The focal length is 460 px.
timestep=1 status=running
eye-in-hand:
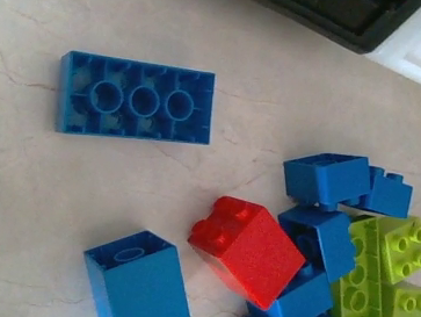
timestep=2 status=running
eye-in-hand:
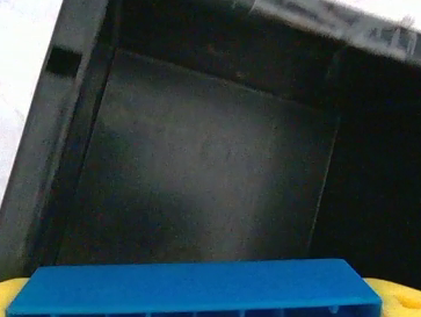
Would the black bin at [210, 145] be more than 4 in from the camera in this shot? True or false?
true

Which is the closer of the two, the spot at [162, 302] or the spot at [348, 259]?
the spot at [162, 302]

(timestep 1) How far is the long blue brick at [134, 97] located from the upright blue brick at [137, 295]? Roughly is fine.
roughly 3 in

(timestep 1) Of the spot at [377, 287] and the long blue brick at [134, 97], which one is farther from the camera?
the spot at [377, 287]

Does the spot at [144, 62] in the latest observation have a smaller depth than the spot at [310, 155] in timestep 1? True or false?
true

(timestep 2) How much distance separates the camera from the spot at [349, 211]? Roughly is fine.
roughly 7 in

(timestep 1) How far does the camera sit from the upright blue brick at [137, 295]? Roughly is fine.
roughly 7 in

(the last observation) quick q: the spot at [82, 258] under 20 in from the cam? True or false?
true

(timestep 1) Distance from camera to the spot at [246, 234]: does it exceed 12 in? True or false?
false

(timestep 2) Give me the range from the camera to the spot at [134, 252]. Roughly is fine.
roughly 7 in

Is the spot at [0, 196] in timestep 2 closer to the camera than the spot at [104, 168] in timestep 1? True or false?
true

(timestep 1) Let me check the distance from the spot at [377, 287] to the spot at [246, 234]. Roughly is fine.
roughly 5 in

